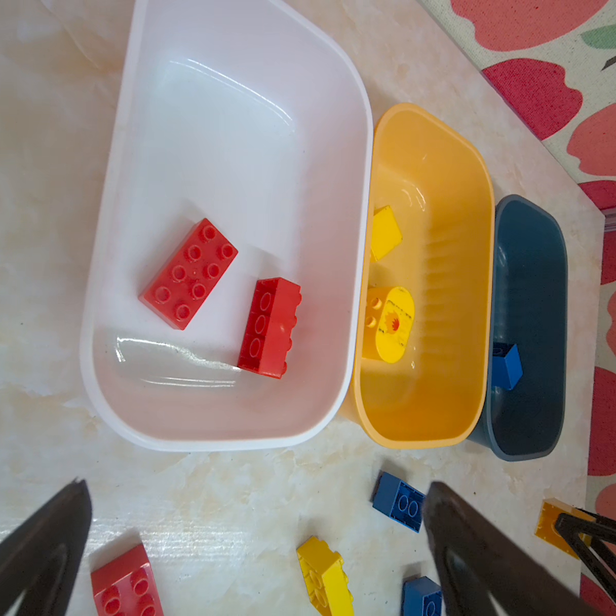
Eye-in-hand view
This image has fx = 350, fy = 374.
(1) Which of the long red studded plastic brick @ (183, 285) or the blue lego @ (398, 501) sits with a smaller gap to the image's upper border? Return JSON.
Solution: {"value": "the long red studded plastic brick"}
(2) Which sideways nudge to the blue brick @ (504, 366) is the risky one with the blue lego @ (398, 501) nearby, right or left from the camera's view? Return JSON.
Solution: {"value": "left"}
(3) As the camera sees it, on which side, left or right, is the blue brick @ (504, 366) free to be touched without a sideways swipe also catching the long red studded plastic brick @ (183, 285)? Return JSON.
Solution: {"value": "right"}
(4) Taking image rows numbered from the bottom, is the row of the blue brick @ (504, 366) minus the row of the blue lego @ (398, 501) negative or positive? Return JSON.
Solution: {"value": "positive"}
